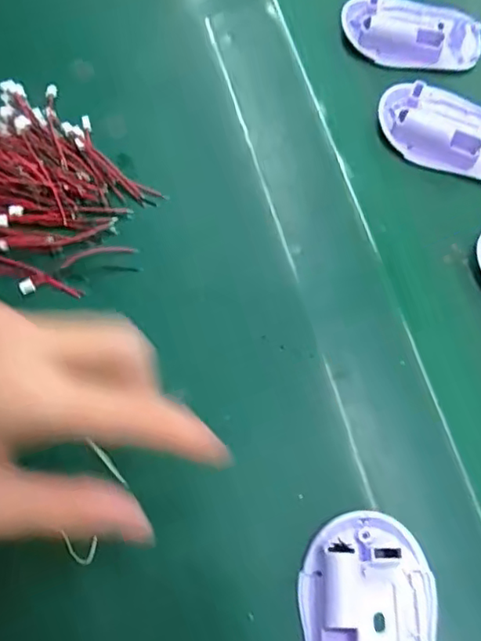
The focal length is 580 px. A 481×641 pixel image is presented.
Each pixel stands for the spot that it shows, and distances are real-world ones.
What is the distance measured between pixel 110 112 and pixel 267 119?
0.10 m

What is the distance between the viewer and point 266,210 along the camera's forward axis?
35.3 cm

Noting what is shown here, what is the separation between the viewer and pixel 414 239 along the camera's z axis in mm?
357

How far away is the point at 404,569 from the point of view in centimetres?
26.4

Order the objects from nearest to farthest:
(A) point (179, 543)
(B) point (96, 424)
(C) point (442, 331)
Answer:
1. (B) point (96, 424)
2. (A) point (179, 543)
3. (C) point (442, 331)

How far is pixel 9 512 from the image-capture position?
0.679 ft

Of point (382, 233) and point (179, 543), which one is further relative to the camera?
point (382, 233)

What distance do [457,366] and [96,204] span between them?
23.3 cm

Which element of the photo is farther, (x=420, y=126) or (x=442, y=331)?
(x=420, y=126)

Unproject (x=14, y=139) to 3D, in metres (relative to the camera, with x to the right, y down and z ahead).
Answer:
(-0.134, -0.107, 0.362)

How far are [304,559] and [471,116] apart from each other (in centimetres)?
30.0

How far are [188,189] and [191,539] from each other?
0.677 feet

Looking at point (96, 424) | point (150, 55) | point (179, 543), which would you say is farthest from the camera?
point (150, 55)

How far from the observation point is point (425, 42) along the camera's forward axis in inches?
15.82

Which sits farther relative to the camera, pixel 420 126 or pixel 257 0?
pixel 257 0

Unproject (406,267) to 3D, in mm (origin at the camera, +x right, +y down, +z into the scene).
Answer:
(99, -31, 349)

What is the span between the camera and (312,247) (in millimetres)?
344

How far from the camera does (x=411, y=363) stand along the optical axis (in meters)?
0.34

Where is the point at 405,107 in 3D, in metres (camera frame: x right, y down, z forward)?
(0.105, -0.133, 0.379)

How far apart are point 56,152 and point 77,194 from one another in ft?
0.11

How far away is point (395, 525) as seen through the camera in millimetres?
269

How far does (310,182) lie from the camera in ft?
1.18

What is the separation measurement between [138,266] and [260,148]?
0.11m
